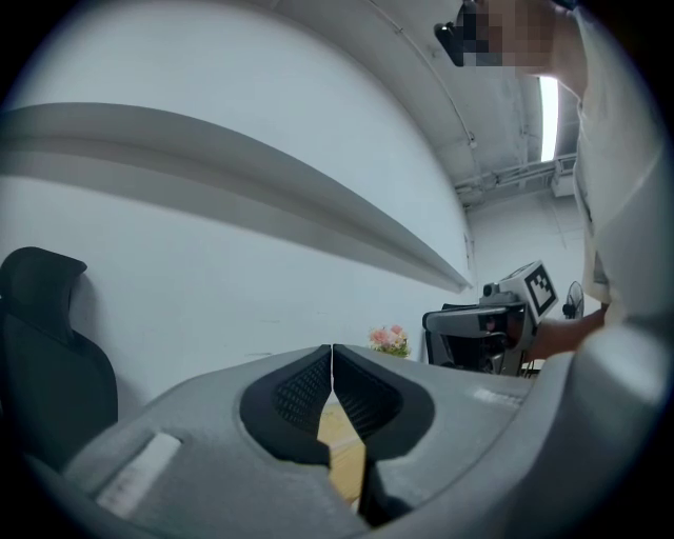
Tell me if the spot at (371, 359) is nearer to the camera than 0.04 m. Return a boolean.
False
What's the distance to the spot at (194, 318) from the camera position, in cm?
Roughly 30.7 cm
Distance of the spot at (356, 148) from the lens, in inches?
Roughly 20.2 in
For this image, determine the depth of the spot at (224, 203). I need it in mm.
Roughly 377 mm
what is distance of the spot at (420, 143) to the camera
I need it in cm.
Roughly 127.8 cm
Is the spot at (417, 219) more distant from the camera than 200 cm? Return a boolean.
False
